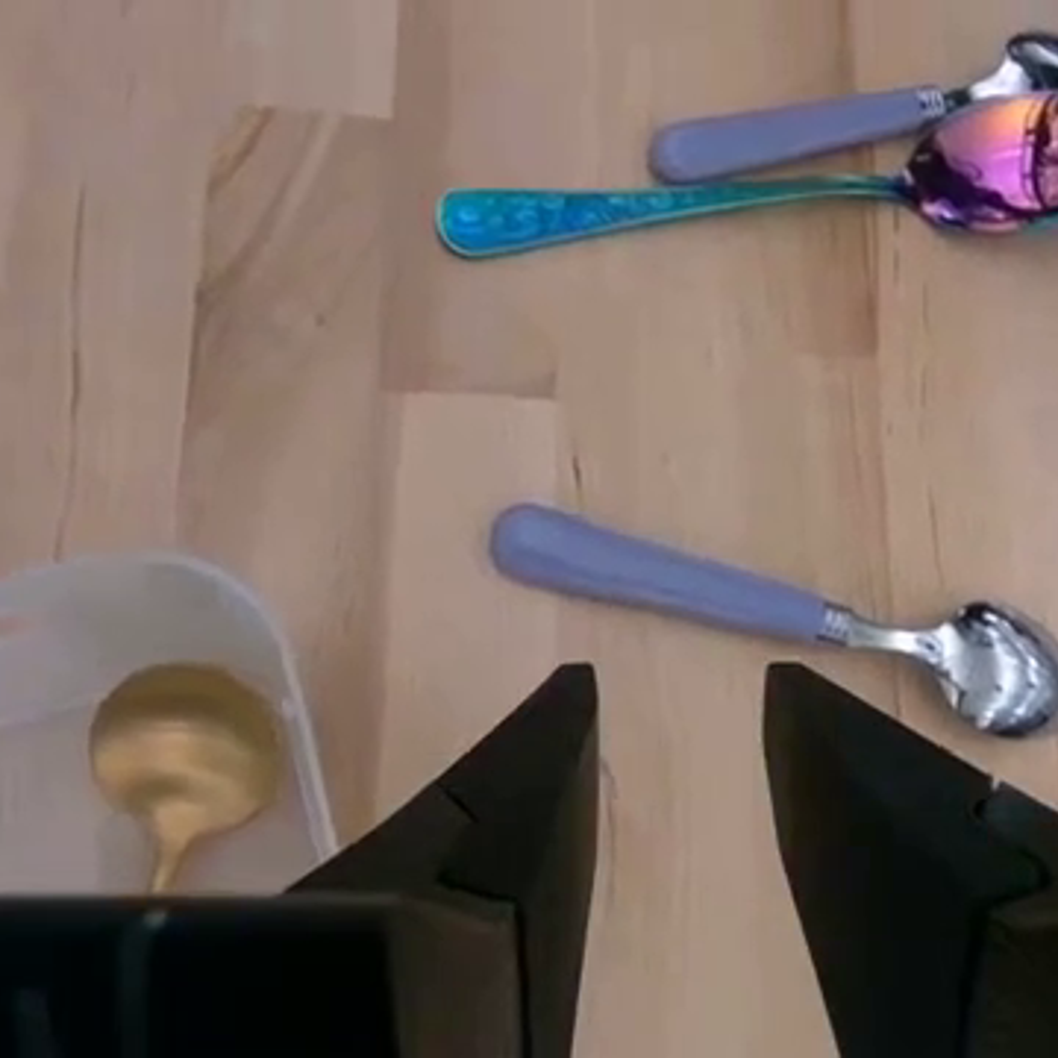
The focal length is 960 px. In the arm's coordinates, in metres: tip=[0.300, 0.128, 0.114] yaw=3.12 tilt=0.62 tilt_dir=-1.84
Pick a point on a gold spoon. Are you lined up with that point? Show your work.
Gold spoon: pixel (177, 747)
Where the gripper would land if lowered vertically: (557, 737)
Offset right in the image ≈ -0.081 m
Offset up in the image ≈ -0.004 m
Image right, in the arm's axes = (cos(yaw), sin(yaw)) = (cos(3.12), sin(3.12)) = (-1.000, 0.022)
Image up, in the arm's axes = (-sin(yaw), cos(yaw)) = (-0.022, -1.000)
Move = offset right × image right + offset up × image up = -0.081 × (-1.000, 0.022) + (-0.004) × (-0.022, -1.000) = (0.081, 0.002) m
Goal = tip + move = (0.300, 0.128) + (0.081, 0.002) = (0.381, 0.130) m
Length of the move = √(0.081² + 0.002²) = 0.081 m
Lined up (within 0.02 m)? 0.081 ≥ 0.02, so no
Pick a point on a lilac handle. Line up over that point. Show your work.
Lilac handle: pixel (756, 612)
Where the gripper would land if lowered vertically: (557, 737)
Offset right in the image ≈ 0.050 m
Offset up in the image ≈ 0.031 m
Image right, in the arm's axes = (cos(yaw), sin(yaw)) = (cos(3.12), sin(3.12)) = (-1.000, 0.022)
Image up, in the arm's axes = (-sin(yaw), cos(yaw)) = (-0.022, -1.000)
Move = offset right × image right + offset up × image up = 0.050 × (-1.000, 0.022) + 0.031 × (-0.022, -1.000) = (-0.051, -0.030) m
Goal = tip + move = (0.300, 0.128) + (-0.051, -0.030) = (0.249, 0.098) m
Length of the move = √((-0.051)² + (-0.030)²) = 0.059 m
Lined up to begin with (within 0.02 m)? 0.059 ≥ 0.02, so no
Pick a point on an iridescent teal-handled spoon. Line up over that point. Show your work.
Iridescent teal-handled spoon: pixel (792, 180)
Where the gripper would land if lowered vertically: (557, 737)
Offset right in the image ≈ 0.066 m
Offset up in the image ≈ 0.157 m
Image right, in the arm's axes = (cos(yaw), sin(yaw)) = (cos(3.12), sin(3.12)) = (-1.000, 0.022)
Image up, in the arm's axes = (-sin(yaw), cos(yaw)) = (-0.022, -1.000)
Move = offset right × image right + offset up × image up = 0.066 × (-1.000, 0.022) + 0.157 × (-0.022, -1.000) = (-0.069, -0.156) m
Goal = tip + move = (0.300, 0.128) + (-0.069, -0.156) = (0.231, -0.028) m
Length of the move = √((-0.069)² + (-0.156)²) = 0.171 m
Lined up to begin with (within 0.02 m)? 0.171 ≥ 0.02, so no
